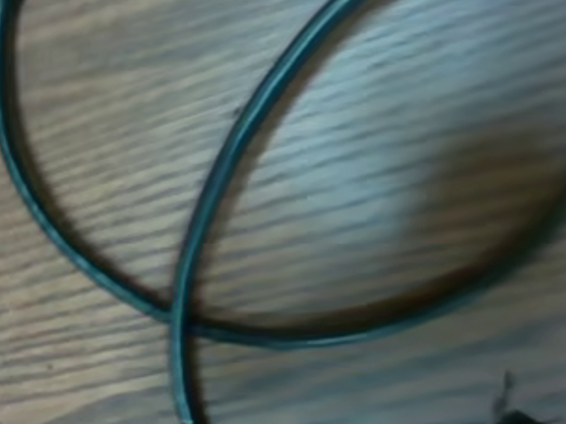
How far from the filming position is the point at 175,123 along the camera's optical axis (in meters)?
0.15

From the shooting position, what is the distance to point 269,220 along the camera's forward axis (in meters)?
0.15

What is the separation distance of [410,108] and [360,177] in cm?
1.9

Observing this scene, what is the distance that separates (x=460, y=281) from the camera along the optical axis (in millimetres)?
139

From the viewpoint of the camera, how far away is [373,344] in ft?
0.48

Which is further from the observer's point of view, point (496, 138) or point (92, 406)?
point (92, 406)

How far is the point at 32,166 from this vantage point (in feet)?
0.53

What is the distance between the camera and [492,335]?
139 millimetres

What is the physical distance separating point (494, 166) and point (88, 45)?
0.10 meters

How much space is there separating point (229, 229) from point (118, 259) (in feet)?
0.11

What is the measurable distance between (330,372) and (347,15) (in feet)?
0.28

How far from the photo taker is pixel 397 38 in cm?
13.6

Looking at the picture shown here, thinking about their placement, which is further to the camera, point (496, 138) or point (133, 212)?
point (133, 212)

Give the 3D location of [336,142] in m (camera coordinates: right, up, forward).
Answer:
(0.012, 0.016, 0.142)

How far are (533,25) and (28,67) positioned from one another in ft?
0.41

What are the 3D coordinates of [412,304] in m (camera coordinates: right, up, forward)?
(0.030, -0.021, 0.142)

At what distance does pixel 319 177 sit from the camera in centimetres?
14.4

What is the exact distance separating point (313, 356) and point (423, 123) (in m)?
0.06

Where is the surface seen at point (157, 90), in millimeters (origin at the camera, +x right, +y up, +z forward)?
(-32, 31, 150)

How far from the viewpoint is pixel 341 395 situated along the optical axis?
149 millimetres

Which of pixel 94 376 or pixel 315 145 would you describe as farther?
pixel 94 376
